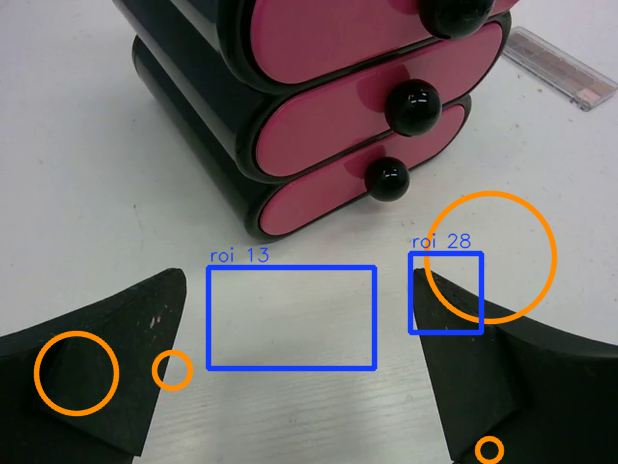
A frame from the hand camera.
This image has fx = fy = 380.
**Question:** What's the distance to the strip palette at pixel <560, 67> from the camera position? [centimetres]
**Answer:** 40

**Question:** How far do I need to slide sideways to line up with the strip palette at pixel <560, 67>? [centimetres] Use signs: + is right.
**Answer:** 27

